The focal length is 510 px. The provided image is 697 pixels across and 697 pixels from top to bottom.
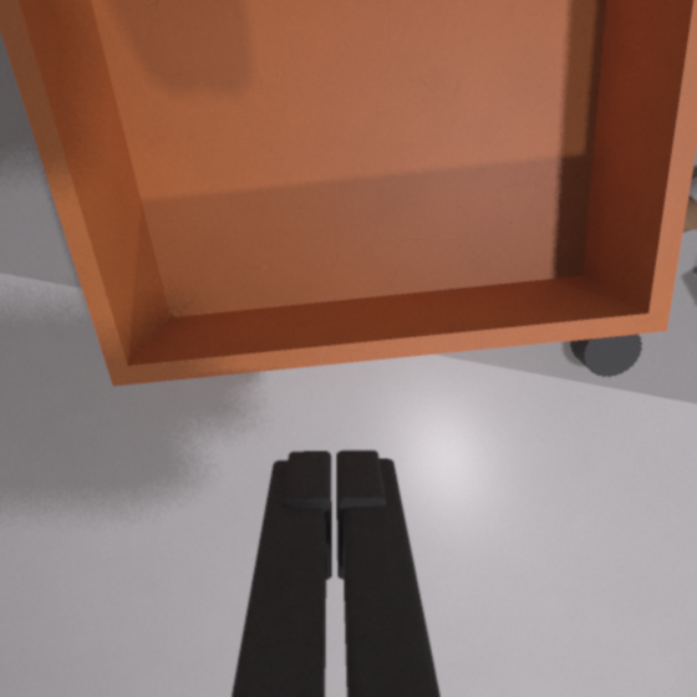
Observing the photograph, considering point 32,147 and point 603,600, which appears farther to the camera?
point 603,600

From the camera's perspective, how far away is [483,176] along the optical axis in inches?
6.54

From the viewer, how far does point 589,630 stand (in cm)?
25.7

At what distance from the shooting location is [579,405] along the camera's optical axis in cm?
20.5

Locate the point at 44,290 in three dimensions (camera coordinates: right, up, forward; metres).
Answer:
(-0.109, 0.021, 0.181)

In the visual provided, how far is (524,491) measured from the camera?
22.1 centimetres

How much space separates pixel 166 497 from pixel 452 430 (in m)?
0.125

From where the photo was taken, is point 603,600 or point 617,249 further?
point 603,600

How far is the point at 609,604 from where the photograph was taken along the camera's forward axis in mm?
250

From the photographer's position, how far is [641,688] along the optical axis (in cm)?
27.6

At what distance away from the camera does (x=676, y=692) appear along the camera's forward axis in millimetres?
278

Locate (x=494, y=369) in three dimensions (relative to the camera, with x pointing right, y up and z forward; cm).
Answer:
(5.7, -0.8, 19.8)

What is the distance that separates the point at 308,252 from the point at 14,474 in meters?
0.156

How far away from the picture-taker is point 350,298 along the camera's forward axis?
0.181 meters

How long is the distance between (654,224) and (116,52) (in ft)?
0.527

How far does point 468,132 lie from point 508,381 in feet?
0.308

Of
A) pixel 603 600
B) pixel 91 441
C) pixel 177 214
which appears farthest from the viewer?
pixel 603 600

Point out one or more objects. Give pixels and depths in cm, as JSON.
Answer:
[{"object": "tray", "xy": [360, 172], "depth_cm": 16.5}, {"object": "cap", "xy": [608, 354], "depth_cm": 18.3}]
